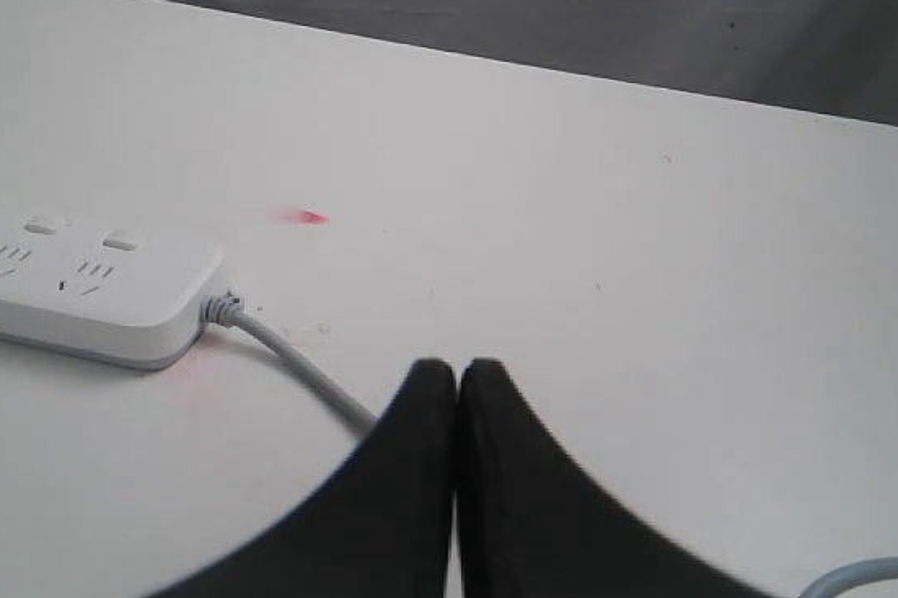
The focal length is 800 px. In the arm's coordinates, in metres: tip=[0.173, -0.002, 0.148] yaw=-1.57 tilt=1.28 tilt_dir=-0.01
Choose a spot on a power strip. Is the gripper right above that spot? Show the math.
Power strip: at (83, 287)
Going straight down, the gripper lands: below the image
Offset right in the image ~ -0.155 m
Offset up in the image ~ 0.201 m
Image right, in the arm's axes = (cos(yaw), sin(yaw)) = (cos(-1.57), sin(-1.57)) = (0.001, -1.000)
Image up, in the arm's axes = (-sin(yaw), cos(yaw)) = (1.000, 0.001)
Move = offset right * image right + offset up * image up = -0.155 * (0.001, -1.000) + 0.201 * (1.000, 0.001) = (0.201, 0.155) m
Goal = tip + move = (0.173, -0.002) + (0.201, 0.155) = (0.374, 0.153) m
Distance to move = sqrt(0.201**2 + 0.155**2) = 0.254 m
Lined up (within 0.02 m)? 0.254 >= 0.02, so no
